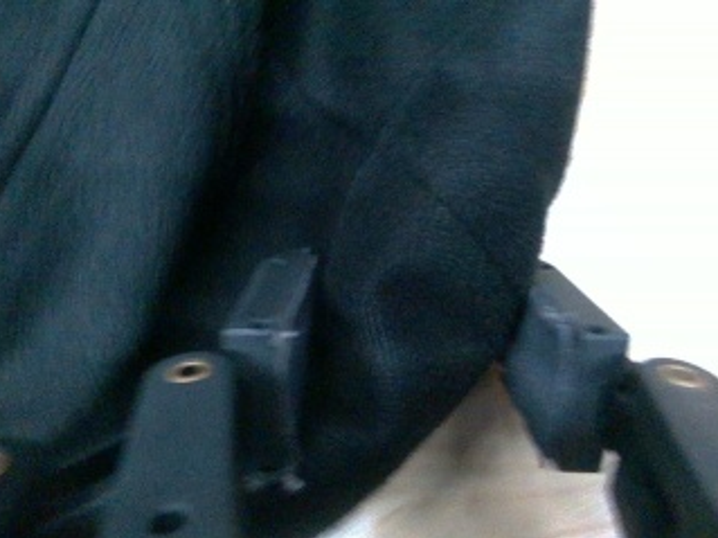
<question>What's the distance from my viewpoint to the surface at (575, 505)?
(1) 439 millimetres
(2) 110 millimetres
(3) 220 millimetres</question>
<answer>(2)</answer>
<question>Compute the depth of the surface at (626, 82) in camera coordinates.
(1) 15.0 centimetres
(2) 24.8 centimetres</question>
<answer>(1)</answer>
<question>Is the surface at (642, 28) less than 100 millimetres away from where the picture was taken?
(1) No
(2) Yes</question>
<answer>(1)</answer>
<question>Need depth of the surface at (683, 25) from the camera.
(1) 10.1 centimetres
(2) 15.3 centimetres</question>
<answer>(2)</answer>
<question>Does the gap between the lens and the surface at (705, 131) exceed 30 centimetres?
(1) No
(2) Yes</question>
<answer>(1)</answer>
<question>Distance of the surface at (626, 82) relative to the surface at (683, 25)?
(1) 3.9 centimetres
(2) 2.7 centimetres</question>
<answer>(2)</answer>
